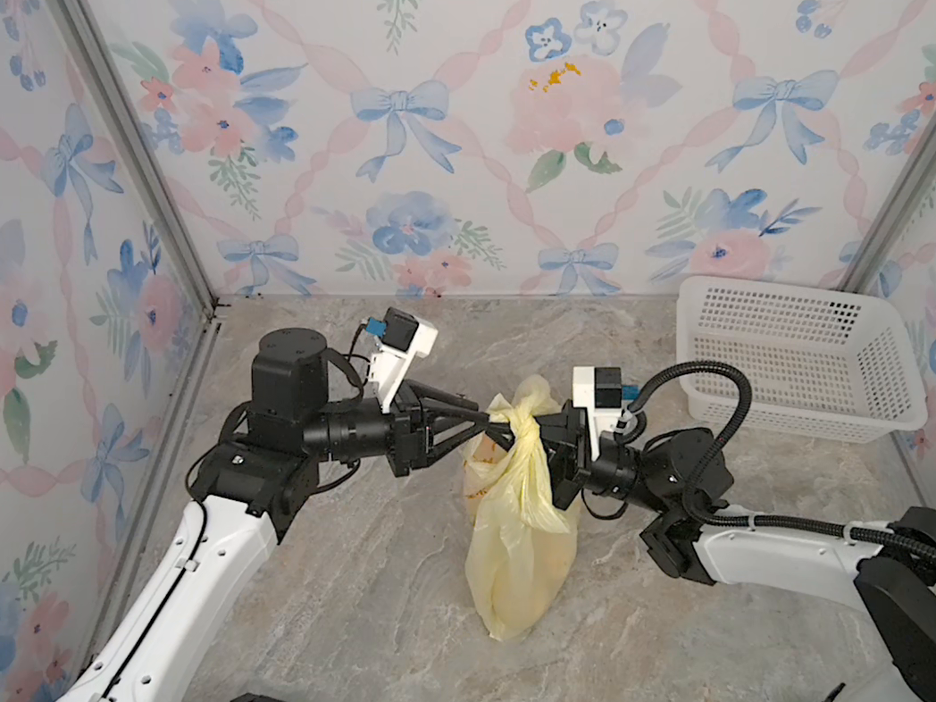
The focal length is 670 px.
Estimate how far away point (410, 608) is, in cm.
88.3
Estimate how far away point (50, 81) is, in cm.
83.6
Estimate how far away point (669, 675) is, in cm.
83.2
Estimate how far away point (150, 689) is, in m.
0.42
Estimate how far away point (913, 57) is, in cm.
92.1
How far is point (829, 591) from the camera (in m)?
0.54
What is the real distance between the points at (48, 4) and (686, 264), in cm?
102.7
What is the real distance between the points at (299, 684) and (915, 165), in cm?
115.7
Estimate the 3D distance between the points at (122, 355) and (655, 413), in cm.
83.0
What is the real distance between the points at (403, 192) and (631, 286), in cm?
46.7
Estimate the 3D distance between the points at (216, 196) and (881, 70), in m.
1.02
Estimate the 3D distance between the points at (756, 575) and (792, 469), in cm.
46.7
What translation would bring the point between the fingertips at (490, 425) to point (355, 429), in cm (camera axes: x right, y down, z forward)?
-12.5, -0.2, -6.8
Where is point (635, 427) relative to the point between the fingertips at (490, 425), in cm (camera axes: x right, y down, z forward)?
14.9, 0.2, 0.3
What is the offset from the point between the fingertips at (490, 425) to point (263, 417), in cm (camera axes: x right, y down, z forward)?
-19.5, -1.6, -11.2
